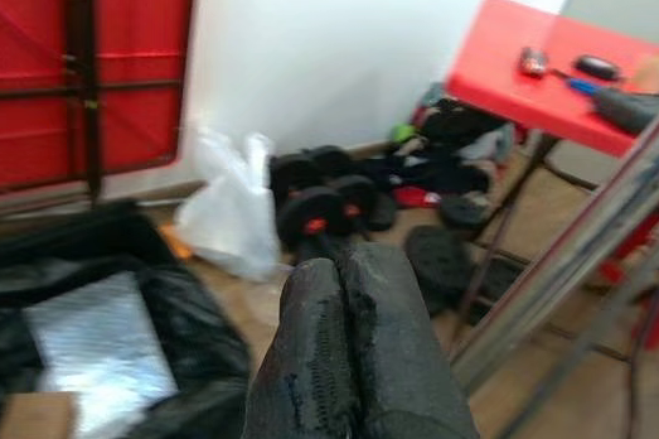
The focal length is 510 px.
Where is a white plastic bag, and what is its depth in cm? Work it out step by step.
Pixel: (226, 221)
Endpoints: (227, 138), (227, 270)
Apparent size = 270 − 138 = 132 px
Actual size ≈ 31.0 cm
Distance = focal length × actual size / apparent size = 510 × 31.0 / 132 = 119.8 cm
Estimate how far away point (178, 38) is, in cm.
104.2
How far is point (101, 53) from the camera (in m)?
0.958
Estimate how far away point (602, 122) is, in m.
0.714
